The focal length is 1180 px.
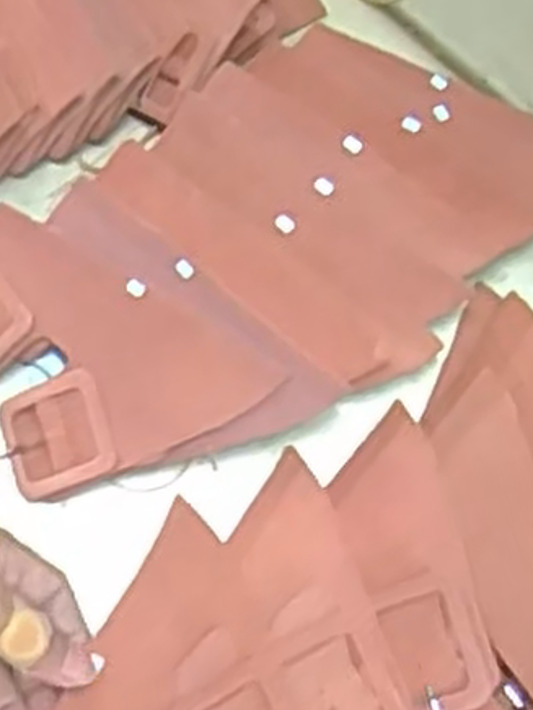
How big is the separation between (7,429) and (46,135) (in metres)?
0.14

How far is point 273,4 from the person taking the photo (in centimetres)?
56.8

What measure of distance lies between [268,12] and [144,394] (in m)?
0.20

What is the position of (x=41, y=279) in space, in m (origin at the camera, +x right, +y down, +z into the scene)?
(-0.100, -0.034, 0.521)

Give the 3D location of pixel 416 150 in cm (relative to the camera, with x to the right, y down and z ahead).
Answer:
(6.8, -9.3, 53.5)

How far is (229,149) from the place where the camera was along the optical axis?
0.52 metres

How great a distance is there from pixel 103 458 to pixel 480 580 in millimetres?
159

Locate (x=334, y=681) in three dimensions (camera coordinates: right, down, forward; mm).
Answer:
(25, 122, 463)

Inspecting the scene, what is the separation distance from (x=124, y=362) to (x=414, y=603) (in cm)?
15.3

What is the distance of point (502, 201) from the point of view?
0.54 metres

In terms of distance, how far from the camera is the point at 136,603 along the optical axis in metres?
0.49

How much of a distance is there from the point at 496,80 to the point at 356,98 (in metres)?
0.08

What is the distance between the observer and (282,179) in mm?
518

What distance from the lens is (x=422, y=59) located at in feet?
1.88

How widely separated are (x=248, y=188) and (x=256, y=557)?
157 mm

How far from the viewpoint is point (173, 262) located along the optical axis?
51.0cm

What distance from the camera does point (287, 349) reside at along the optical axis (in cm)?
49.5

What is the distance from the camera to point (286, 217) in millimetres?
515
